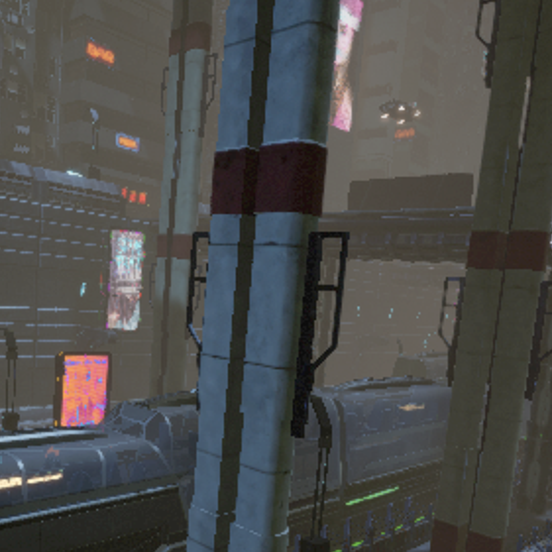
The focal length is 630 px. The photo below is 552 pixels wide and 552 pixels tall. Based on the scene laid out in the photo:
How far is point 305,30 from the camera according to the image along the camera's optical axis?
10.6 metres

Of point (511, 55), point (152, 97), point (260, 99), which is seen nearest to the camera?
point (260, 99)

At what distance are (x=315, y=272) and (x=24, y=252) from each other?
98.2ft

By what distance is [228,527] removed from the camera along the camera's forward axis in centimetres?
1124

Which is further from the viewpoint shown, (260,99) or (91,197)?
(91,197)

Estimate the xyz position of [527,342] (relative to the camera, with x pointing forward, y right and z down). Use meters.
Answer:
(18.22, 7.19, 2.02)

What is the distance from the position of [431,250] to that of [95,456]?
18887mm

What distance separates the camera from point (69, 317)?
126 ft

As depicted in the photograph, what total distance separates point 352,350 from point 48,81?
114 ft

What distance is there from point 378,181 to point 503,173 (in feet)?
61.9

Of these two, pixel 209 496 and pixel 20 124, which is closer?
pixel 209 496

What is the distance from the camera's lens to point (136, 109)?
175 feet

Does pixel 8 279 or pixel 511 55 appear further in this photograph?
pixel 8 279

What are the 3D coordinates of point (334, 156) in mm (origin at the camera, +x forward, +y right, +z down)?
(75544, 6585, -13044)

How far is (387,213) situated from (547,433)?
12.2 metres

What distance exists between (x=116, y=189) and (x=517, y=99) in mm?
28218

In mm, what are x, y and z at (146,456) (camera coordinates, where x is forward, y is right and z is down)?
(27745, -5990, 8364)

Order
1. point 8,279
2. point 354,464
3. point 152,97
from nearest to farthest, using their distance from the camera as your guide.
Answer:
point 354,464, point 8,279, point 152,97

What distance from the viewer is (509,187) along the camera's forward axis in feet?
63.7

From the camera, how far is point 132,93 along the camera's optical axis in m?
53.5

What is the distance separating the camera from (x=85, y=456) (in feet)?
49.6

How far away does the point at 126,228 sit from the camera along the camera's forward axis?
131 ft

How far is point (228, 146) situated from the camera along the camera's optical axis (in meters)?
11.6
